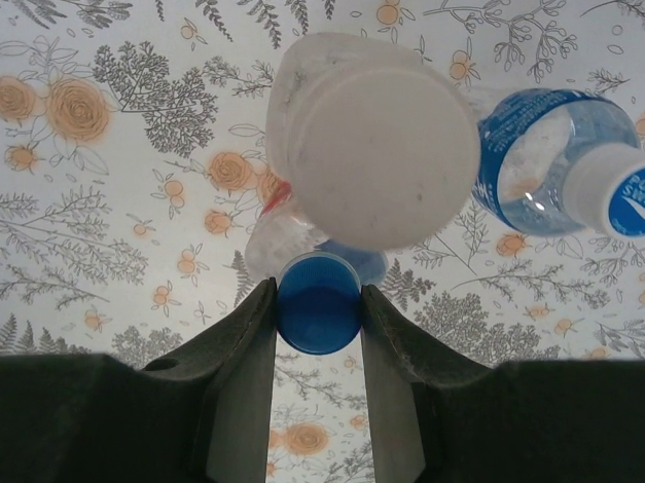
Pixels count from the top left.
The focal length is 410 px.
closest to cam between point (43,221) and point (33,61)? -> point (33,61)
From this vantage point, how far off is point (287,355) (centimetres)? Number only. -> 34
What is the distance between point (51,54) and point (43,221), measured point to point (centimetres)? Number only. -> 12
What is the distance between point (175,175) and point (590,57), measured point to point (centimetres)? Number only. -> 29
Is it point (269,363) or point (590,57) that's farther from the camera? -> point (590,57)
